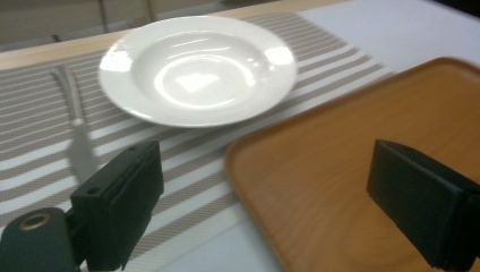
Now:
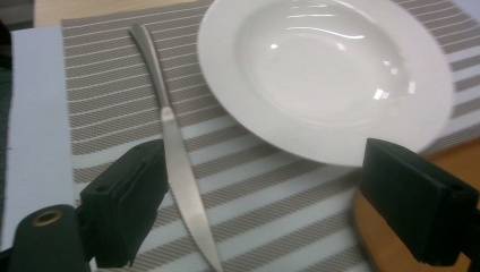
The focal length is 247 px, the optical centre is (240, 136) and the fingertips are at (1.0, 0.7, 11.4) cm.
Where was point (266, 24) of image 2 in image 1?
[157, 54]
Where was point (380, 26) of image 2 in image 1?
[237, 36]
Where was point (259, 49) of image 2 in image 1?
[155, 71]
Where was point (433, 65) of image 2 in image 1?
[281, 53]
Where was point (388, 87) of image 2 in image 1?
[254, 76]
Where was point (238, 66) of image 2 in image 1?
[136, 83]
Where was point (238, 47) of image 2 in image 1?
[134, 69]
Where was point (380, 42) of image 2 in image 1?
[241, 47]
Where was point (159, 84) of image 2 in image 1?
[73, 104]
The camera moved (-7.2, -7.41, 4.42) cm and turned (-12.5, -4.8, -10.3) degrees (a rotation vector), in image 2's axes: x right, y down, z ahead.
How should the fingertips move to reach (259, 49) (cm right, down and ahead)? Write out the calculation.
Match in image 1: (155, 71)
Lens distortion: small
With the camera's turn undone = (155, 71) rotated by (12.5, 4.8, 10.3) degrees = (190, -2)
Shift in x = 190 - 259 = -69 px
Pixels from centre = 190 - 240 = -50 px
Depth = (focal length * move right - pixels from centre * move ahead) / shift = (247 * (-7.2) - (-50) * 4.42) / (-69) = (-1778.4 - (-221)) / (-69) = -1557.4 / (-69) = 22.6 cm
Right of the camera = (x - centre x) * depth / focal length = (259 - 240) * 22.6 / 247 = 1.7 cm
Down from the camera = (y - centre y) * depth / focal length = (49 - 136) * 22.6 / 247 = -8.0 cm
From the fingertips = (right, down, depth) - fingertips = (1.7, -8.0, 22.6) - (1.0, 0.7, 11.4) = (0.7, -8.7, 11.2) cm
Between the fingers? no
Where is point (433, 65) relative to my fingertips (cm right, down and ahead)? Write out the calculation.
Match in image 1: (281, 53)
Lens distortion: small
With the camera's turn undone = (281, 53) rotated by (12.5, 4.8, 10.3) degrees = (329, -3)
Shift in x = 329 - 433 = -104 px
Pixels from centre = 329 - 240 = 89 px
Depth = (focal length * move right - pixels from centre * move ahead) / shift = (247 * (-7.2) - 89 * 4.42) / (-104) = (-1778.4 - 393.38) / (-104) = -2171.78 / (-104) = 20.9 cm
Right of the camera ~ 16.5 cm
Down from the camera ~ -6.1 cm
From the fingertips = (right, down, depth) - fingertips = (16.5, -6.1, 20.9) - (1.0, 0.7, 11.4) = (15.5, -6.8, 9.5) cm
Between the fingers? no
